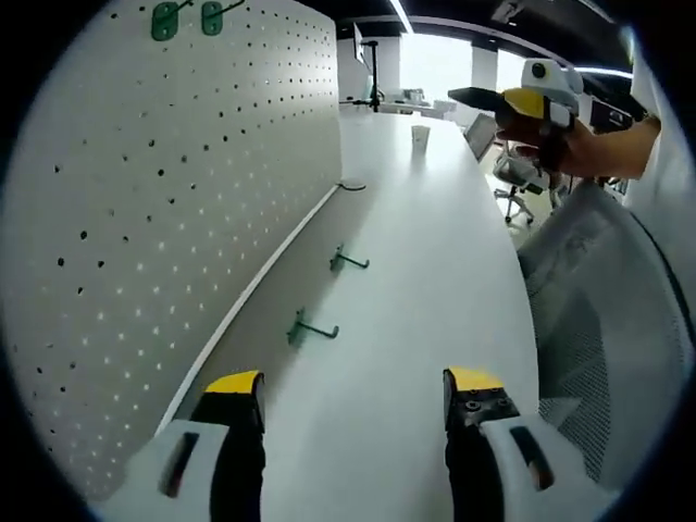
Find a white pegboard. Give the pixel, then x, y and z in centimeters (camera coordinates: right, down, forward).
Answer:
(163, 218), at (-14.8, -3.8, 13.3)

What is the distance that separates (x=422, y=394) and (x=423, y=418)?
23 mm

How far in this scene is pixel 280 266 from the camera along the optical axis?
299mm

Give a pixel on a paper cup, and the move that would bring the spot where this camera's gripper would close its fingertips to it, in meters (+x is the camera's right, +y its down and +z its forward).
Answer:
(419, 135), offset (0.236, -0.503, 0.557)

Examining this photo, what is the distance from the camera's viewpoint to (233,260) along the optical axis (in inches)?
8.99

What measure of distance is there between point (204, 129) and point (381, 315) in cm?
25.3

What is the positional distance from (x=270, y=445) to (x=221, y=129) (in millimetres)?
284

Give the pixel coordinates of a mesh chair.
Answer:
(609, 315)

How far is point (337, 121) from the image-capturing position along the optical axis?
39.3 centimetres

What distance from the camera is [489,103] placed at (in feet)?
0.534

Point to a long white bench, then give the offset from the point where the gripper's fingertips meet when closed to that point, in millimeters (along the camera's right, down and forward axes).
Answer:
(424, 282), offset (92, -31, 148)

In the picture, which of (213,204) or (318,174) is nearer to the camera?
(213,204)

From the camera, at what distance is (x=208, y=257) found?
0.191 metres

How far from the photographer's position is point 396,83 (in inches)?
149.10

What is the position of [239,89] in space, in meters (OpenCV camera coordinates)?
(-0.111, -0.175, 0.158)

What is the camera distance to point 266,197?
0.859ft

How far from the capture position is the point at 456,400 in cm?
7.5

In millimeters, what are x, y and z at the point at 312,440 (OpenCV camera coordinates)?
(-32, 144, 148)

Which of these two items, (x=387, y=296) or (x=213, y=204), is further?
(x=387, y=296)

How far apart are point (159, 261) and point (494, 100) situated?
1.135ft

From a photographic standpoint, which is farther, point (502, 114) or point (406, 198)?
point (406, 198)
